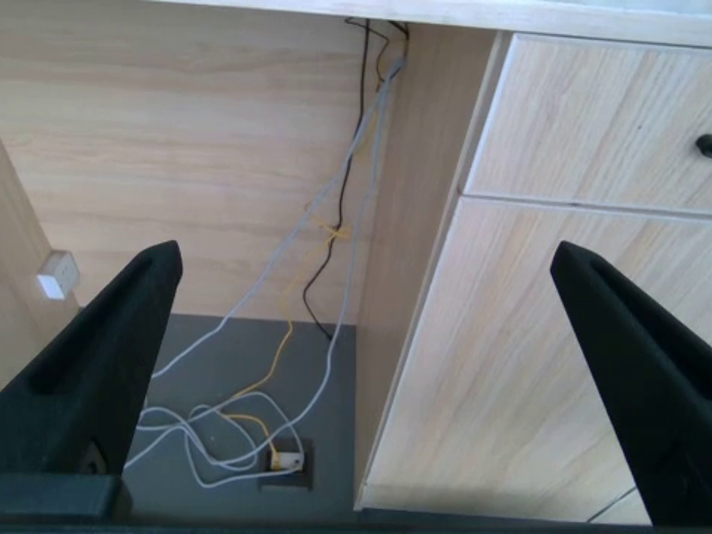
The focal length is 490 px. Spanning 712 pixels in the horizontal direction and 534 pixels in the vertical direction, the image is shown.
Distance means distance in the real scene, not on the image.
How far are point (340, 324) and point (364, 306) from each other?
0.20 meters

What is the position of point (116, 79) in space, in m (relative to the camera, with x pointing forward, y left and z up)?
(0.855, 0.411, 0.321)

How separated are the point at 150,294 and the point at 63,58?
0.92 meters

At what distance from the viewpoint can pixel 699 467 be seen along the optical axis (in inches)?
3.26

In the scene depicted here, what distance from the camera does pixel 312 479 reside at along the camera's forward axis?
40.69 inches

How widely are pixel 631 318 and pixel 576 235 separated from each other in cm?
33.5

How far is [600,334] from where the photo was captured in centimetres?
11.3

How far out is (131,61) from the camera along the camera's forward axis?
83.3 centimetres

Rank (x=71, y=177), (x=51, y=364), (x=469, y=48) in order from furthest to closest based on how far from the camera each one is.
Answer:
(x=71, y=177) > (x=469, y=48) > (x=51, y=364)

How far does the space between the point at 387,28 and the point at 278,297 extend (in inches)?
26.54

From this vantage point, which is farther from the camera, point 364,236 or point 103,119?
point 364,236

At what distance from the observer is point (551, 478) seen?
0.77m

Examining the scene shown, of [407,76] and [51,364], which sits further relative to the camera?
[407,76]

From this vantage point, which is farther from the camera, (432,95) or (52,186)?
(52,186)

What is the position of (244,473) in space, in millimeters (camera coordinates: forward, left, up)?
(1030, 233, -435)

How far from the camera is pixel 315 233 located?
1.08 meters

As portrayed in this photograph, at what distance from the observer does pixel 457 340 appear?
52.6cm

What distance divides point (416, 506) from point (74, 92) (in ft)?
3.12

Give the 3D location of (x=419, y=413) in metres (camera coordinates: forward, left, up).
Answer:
(0.644, -0.081, -0.190)

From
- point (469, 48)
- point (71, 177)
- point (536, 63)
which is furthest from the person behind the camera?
point (71, 177)

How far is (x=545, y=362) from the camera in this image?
548mm

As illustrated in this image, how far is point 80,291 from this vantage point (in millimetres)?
1233

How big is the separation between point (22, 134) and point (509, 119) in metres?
0.95
